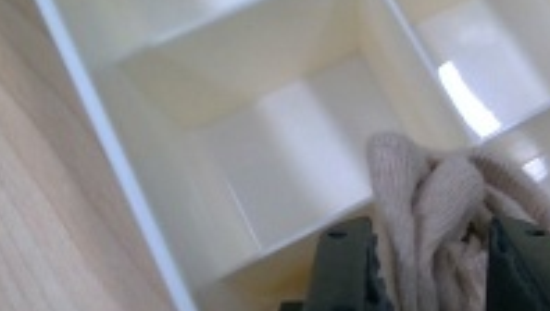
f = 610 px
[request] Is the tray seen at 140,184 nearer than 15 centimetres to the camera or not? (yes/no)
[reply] Yes
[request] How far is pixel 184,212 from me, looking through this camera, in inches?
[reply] 5.2 inches
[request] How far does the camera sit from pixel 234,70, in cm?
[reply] 17.4 centimetres
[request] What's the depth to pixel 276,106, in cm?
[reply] 19.2 centimetres
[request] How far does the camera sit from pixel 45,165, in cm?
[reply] 20.1 centimetres
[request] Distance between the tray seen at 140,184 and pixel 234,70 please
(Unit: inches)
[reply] 2.8 inches
